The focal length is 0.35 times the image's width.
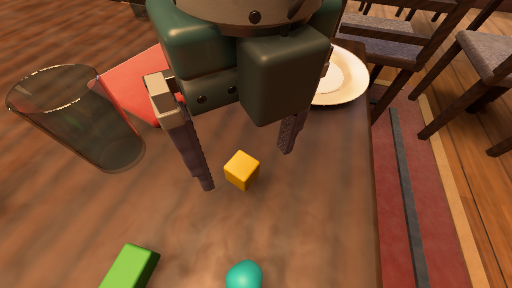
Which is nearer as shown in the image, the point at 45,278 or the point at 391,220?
the point at 45,278

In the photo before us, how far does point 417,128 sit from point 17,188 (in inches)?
71.01

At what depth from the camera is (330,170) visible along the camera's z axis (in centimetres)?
27.5

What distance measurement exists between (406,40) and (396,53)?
97mm

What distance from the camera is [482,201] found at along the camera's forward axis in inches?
41.73

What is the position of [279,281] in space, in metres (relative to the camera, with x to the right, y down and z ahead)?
(0.024, 0.141, 0.199)

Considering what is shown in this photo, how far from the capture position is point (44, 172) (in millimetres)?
261

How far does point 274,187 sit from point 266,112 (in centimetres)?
18.9

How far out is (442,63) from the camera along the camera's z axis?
1.253 m

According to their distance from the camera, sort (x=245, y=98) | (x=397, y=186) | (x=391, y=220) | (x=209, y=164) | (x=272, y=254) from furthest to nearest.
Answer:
(x=397, y=186)
(x=391, y=220)
(x=209, y=164)
(x=272, y=254)
(x=245, y=98)

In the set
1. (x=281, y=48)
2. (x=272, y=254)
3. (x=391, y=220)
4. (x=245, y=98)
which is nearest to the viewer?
(x=281, y=48)

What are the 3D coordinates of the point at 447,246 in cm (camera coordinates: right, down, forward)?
(90.5, 48.5, 91.4)

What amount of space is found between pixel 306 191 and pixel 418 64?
107.0 centimetres

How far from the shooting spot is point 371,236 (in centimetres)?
22.6

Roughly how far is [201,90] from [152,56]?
390mm

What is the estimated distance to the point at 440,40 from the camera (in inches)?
32.60

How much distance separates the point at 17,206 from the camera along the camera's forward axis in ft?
0.769

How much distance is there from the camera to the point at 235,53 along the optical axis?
3.11 inches

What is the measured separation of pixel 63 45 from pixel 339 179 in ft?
2.116

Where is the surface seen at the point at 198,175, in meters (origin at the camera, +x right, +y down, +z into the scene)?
(-0.046, 0.025, 0.155)

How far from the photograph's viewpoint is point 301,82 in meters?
0.080

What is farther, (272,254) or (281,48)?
(272,254)

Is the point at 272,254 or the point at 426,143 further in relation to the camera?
the point at 426,143
